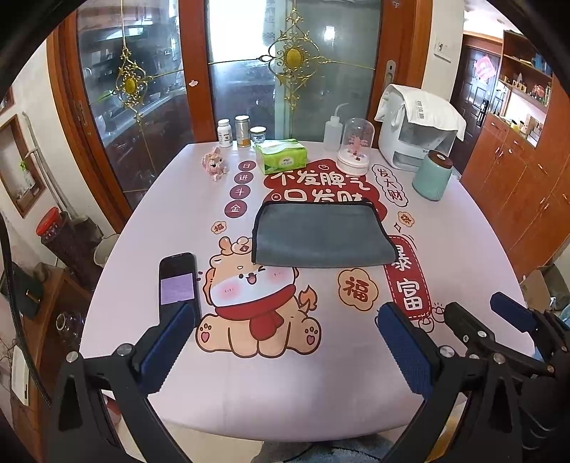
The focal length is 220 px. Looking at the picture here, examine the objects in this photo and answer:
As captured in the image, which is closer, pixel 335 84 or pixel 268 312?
pixel 268 312

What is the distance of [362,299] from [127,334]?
1.484 feet

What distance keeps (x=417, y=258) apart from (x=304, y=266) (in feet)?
0.883

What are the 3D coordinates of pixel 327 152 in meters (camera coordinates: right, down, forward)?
(0.155, -0.314, 0.725)

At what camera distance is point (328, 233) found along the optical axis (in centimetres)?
46.7

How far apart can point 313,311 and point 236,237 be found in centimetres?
22.8

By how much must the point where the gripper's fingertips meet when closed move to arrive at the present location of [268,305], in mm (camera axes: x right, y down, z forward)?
(-25, 77, 239)

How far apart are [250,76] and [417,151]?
0.638 meters

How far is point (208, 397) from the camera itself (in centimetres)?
26.2

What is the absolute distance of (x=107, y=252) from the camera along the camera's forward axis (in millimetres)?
1142

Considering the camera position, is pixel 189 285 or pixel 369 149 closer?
pixel 189 285

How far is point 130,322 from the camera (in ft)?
1.075

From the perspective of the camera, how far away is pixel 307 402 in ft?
0.864

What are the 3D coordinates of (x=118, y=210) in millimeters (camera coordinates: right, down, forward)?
(-1057, -197, 1107)

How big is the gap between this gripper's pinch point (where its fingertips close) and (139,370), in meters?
0.091

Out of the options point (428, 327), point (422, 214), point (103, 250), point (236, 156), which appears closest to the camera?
point (428, 327)

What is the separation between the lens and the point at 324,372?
0.966 ft

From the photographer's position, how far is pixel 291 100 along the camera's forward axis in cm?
69.7

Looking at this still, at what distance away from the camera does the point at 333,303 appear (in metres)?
0.372

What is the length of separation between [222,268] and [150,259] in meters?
0.178

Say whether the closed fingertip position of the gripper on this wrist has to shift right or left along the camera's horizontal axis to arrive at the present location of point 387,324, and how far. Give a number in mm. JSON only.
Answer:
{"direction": "right", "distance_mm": 55}

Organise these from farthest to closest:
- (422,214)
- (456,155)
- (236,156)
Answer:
1. (456,155)
2. (236,156)
3. (422,214)

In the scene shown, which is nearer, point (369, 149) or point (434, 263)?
point (434, 263)

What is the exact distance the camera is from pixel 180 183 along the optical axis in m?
0.600

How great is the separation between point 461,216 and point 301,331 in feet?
2.083

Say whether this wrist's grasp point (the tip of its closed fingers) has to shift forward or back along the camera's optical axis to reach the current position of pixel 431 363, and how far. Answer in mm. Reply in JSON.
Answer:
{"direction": "back", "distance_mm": 72}

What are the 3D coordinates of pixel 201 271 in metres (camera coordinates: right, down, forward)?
(-0.162, 0.059, 0.411)
